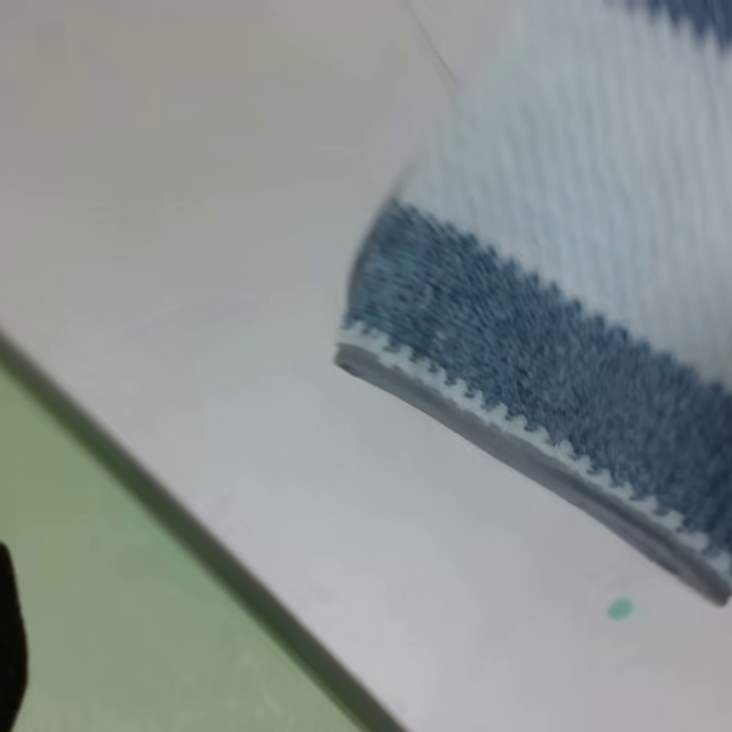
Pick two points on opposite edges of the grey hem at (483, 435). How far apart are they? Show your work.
Real size ≈ 14.6 cm
Endpoints: (339, 344), (731, 591)
Size in the image = √((731 − 339)² + (591 − 344)²) = 463 px
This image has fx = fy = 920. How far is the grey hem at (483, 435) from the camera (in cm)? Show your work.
Depth = focal length × real size ÷ size in the image = 920 × 14.6 ÷ 463 = 29.0 cm
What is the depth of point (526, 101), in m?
0.318
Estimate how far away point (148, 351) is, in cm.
38.4
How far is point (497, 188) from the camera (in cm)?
31.6
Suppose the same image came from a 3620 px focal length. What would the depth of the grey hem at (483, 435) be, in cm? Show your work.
Depth = focal length × real size ÷ size in the image = 3620 × 14.6 ÷ 463 = 114.2 cm
